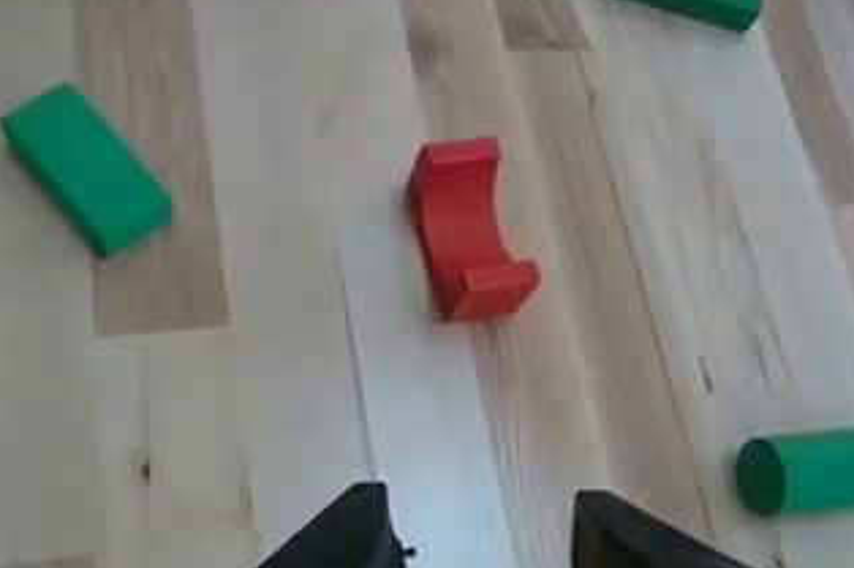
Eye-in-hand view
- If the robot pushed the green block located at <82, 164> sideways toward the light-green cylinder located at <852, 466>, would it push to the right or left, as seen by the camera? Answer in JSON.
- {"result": "right"}
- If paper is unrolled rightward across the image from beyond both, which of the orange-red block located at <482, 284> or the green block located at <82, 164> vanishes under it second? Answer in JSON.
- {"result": "the orange-red block"}
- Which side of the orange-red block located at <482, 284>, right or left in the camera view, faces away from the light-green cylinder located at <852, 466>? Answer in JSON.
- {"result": "left"}
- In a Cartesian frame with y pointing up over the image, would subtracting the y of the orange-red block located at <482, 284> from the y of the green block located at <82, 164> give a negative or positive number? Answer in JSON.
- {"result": "positive"}
